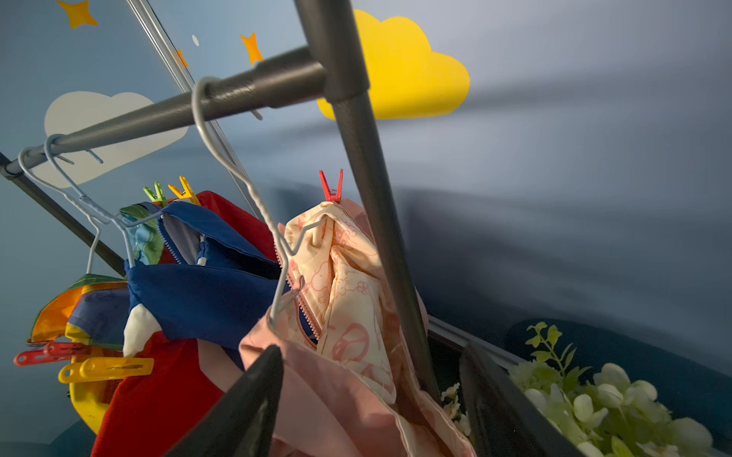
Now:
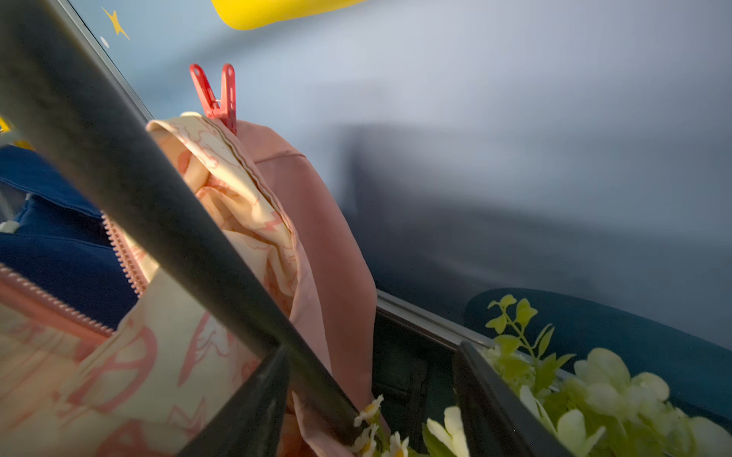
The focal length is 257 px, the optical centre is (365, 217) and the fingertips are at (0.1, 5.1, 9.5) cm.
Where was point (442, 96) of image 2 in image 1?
[486, 177]
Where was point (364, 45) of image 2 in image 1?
[429, 142]
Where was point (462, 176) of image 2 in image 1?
[501, 229]
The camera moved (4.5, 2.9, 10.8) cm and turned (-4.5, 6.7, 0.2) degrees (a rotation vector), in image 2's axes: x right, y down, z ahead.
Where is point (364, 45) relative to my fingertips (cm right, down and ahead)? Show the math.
In image 1: (429, 142)
Lens distortion: small
Corrected for the turn = (429, 142) rotated by (4.5, -6.7, -0.2) degrees = (399, 121)
Disparity in y = 121 - 45 = 76 px
Pixels from centre = 121 - 217 = -96 px
Depth = (focal length * move down - pixels from centre * move ahead) / disparity = (257 * 2.9 - (-96) * 10.8) / 76 = (745.3 - (-1036.8)) / 76 = 1782.1 / 76 = 23.4 cm
Right of the camera ≈ -0.1 cm
Down from the camera ≈ -14.6 cm
From the fingertips = (right, down, depth) - fingertips = (-0.1, -14.6, 23.4) - (0.1, 5.1, 9.5) = (-0.2, -19.7, 13.9) cm
If I closed now, would that point be between the fingertips? no
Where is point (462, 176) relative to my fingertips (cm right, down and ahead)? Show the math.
In image 1: (501, 229)
Lens distortion: small, but non-square pixels can throw off triangulation
Depth ≈ 27.7 cm
Right of the camera ≈ 10.4 cm
Down from the camera ≈ -4.1 cm
From the fingertips = (right, down, depth) - fingertips = (10.4, -4.1, 27.7) - (0.1, 5.1, 9.5) = (10.3, -9.2, 18.2) cm
If I closed now, would that point be between the fingertips? no
